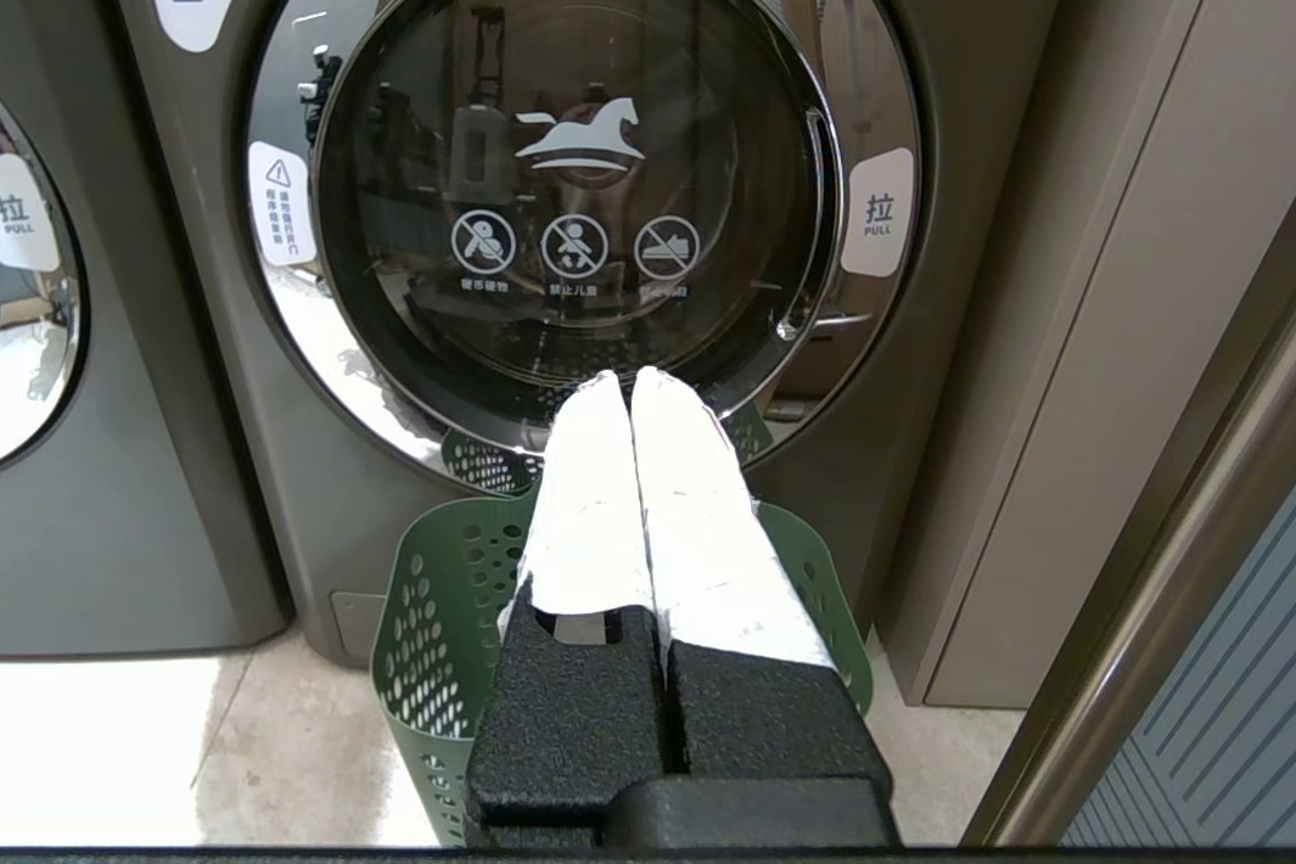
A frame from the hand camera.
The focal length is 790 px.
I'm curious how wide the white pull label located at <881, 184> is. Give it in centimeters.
5.0
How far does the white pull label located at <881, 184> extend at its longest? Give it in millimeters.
92
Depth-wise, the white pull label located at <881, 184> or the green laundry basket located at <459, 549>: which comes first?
white pull label
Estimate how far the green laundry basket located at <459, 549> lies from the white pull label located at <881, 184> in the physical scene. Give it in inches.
19.2
